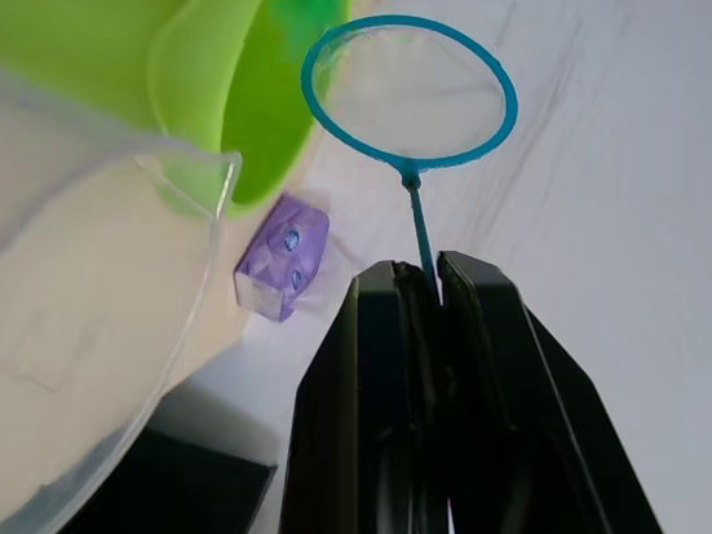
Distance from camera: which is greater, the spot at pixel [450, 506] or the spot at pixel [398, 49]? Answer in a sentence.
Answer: Between the spot at pixel [450, 506] and the spot at pixel [398, 49], the one lying at greater depth is the spot at pixel [398, 49].
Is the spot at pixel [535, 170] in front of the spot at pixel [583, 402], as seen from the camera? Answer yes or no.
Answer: No.
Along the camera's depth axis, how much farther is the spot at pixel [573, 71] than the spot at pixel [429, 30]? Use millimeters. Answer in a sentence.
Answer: The depth of the spot at pixel [573, 71] minus the depth of the spot at pixel [429, 30] comes out to 382mm.
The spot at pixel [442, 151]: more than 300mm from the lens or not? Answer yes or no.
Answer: No.
